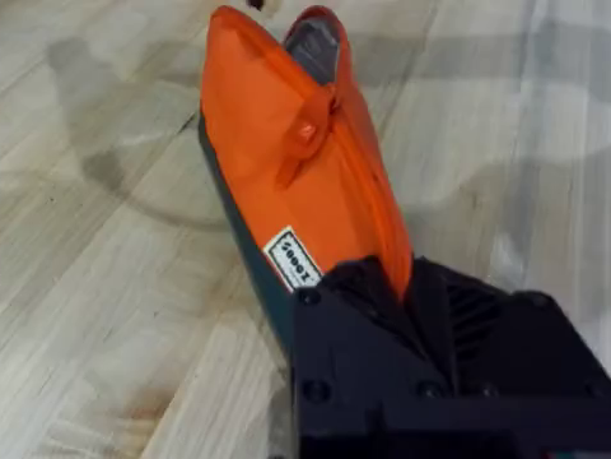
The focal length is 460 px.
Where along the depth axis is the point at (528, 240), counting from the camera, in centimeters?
30.7 centimeters.

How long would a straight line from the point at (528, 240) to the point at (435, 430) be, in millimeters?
250 millimeters.

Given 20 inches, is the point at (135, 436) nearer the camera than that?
Yes.

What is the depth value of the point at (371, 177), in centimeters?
19.1 centimeters.

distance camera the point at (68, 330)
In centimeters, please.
23.7 centimeters.

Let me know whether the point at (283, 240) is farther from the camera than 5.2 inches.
Yes.

